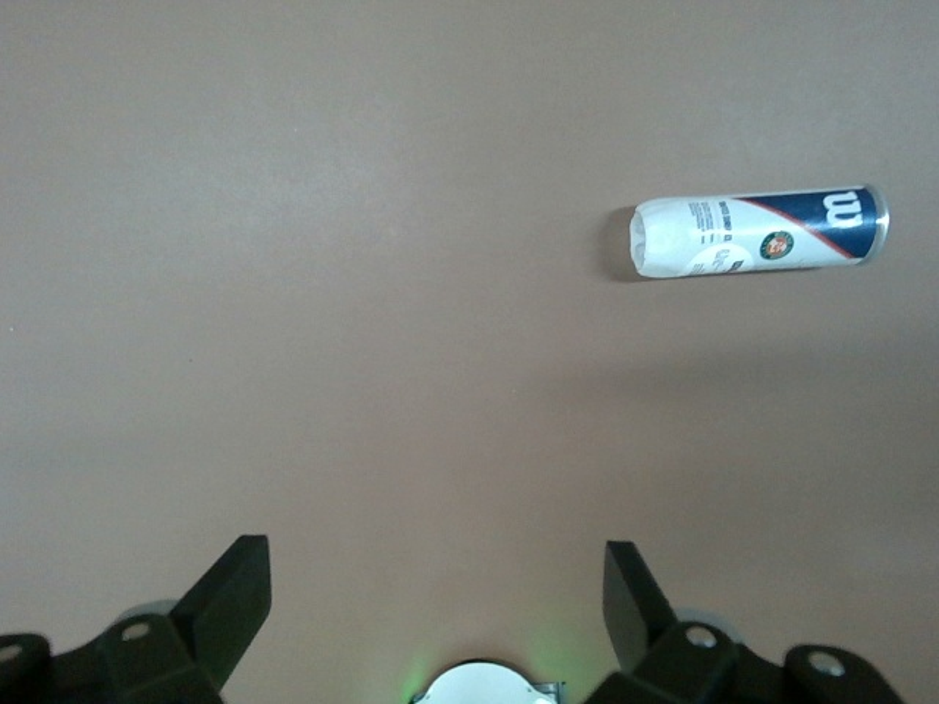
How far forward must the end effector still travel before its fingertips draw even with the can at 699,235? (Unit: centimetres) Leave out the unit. 36.1
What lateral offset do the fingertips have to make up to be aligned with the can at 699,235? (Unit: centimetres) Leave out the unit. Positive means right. +21.2
